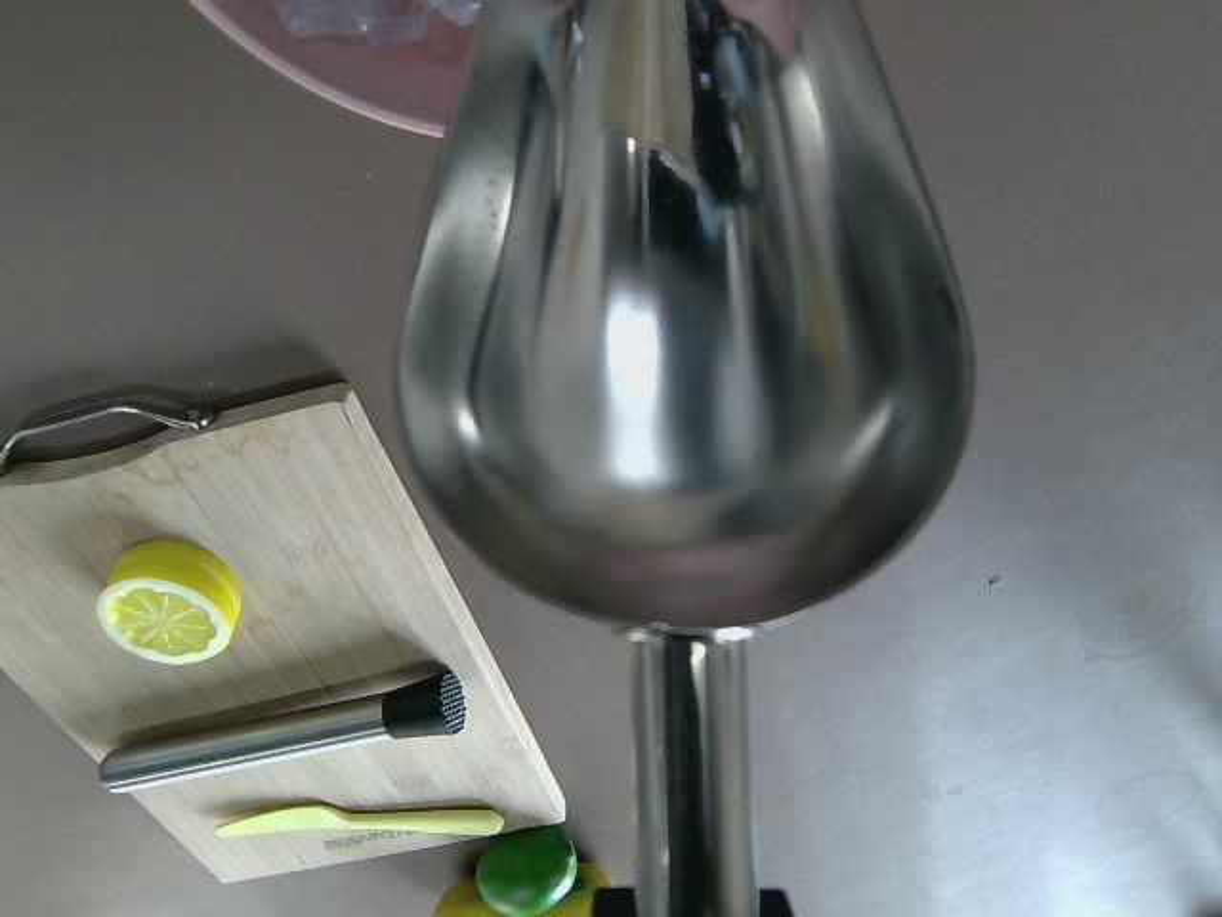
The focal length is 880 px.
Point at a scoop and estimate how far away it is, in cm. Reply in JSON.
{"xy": [684, 352], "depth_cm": 11.1}
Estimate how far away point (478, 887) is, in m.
0.562
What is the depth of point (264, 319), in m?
0.361
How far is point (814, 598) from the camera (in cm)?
12.3
